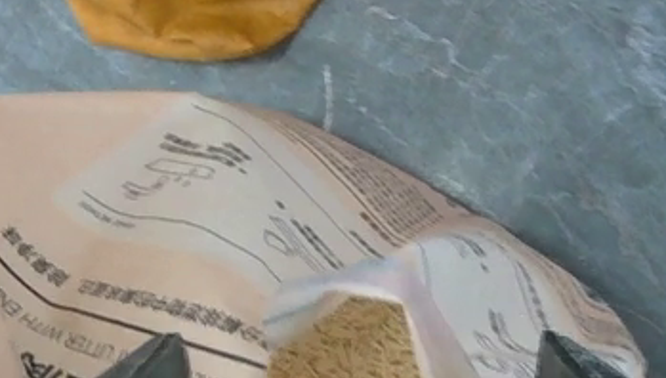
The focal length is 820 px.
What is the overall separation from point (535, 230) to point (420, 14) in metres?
0.107

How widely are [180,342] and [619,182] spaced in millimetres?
235

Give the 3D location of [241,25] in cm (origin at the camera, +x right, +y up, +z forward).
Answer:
(-4.1, 7.3, 38.1)

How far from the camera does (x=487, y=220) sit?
12.81 inches

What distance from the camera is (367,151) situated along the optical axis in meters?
0.367

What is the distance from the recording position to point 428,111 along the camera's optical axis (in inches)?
14.16

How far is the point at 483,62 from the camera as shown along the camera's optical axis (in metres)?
0.353

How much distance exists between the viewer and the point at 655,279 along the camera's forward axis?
12.50 inches

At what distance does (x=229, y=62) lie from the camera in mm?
398

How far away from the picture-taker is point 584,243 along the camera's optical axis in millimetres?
329

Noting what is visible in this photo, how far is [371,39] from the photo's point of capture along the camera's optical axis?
14.69 inches

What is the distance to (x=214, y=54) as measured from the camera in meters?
0.390

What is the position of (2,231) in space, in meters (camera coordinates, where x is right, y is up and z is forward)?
(-0.078, -0.010, 0.198)

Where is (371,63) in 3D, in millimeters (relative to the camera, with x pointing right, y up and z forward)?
(17, 55, 372)
